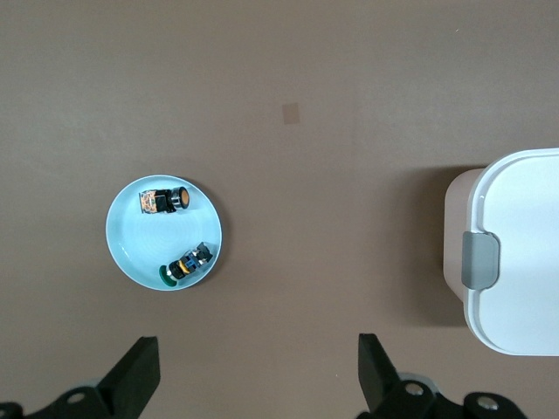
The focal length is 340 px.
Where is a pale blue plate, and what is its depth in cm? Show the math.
Location: (144, 242)
Edge pixels: (106, 232), (221, 232)
Size in pixels = 221 - 106 = 115 px
Actual size ≈ 18.4 cm
Distance from the camera = focal length · actual size / size in pixels = 340 · 18.4 / 115 = 54.4 cm
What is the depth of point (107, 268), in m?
0.559
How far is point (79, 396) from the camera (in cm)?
10.2
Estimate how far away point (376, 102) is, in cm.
49.9
